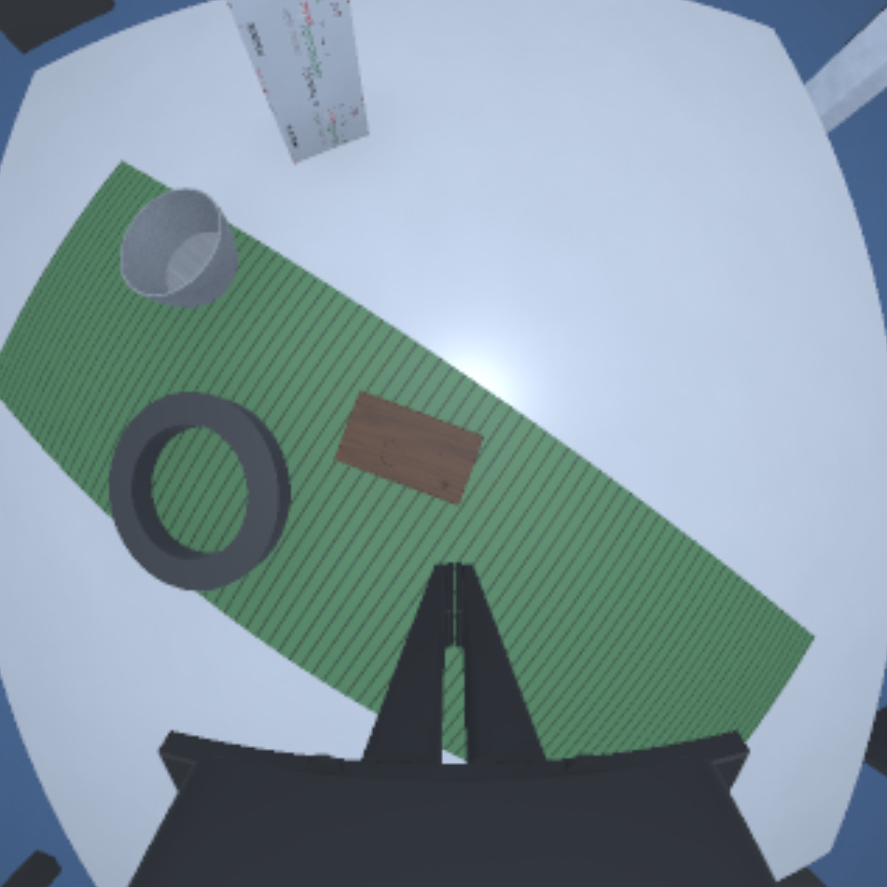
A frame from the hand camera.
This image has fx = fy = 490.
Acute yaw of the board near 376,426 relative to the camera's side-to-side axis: 20 degrees
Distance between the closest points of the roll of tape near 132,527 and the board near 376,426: 3.0cm
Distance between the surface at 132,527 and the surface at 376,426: 15.6cm
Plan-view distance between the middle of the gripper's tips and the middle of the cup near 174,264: 21.4cm
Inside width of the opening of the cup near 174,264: 6.4cm
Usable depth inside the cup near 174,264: 4.5cm
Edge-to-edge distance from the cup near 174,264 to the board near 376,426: 10.5cm
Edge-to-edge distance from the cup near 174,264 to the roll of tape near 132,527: 5.1cm
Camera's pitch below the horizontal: 87 degrees
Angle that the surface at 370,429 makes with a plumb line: 89 degrees
